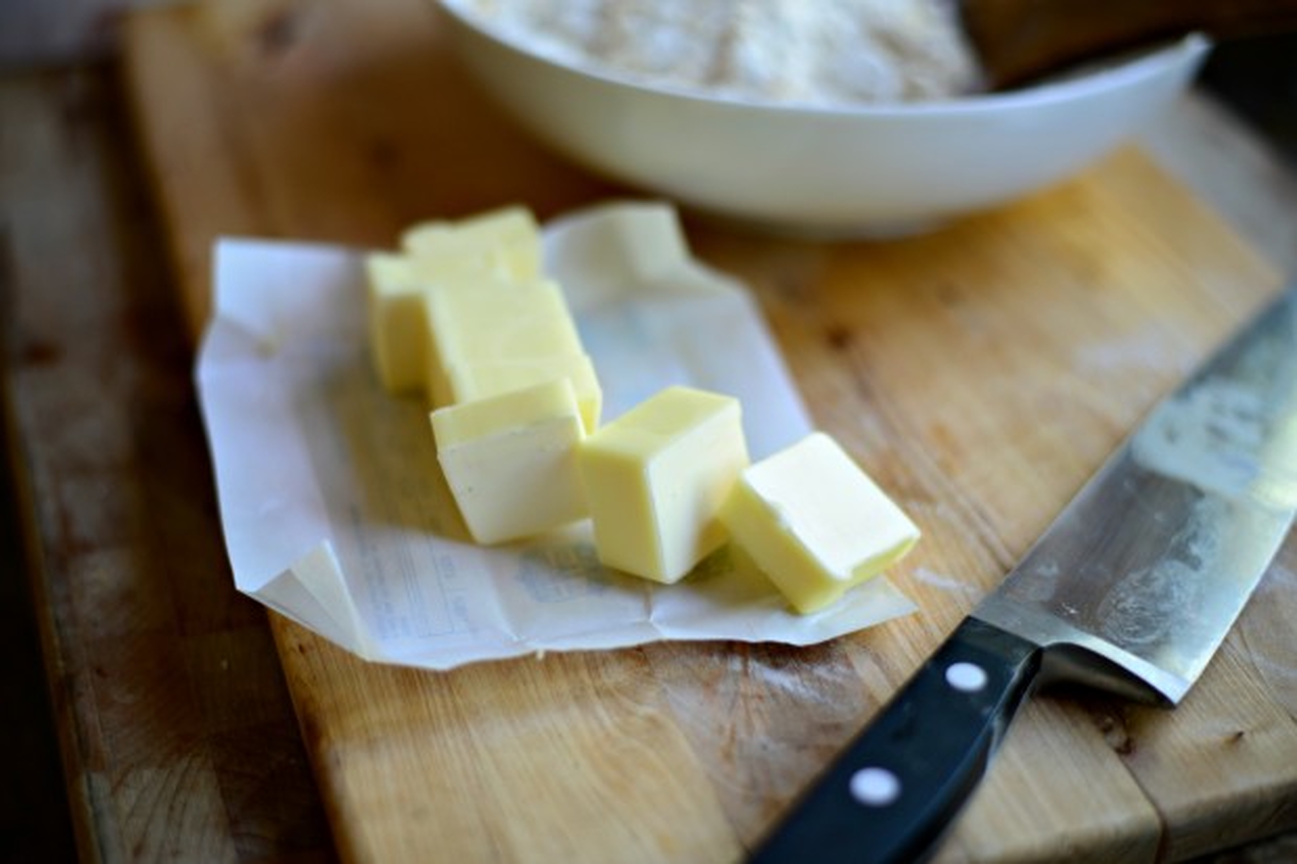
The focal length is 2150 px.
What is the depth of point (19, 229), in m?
0.55
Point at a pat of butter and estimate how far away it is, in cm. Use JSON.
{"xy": [816, 521], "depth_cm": 41.9}
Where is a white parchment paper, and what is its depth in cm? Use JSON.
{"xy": [392, 498], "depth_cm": 44.9}
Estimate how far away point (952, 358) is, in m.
0.50
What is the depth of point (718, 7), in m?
0.52
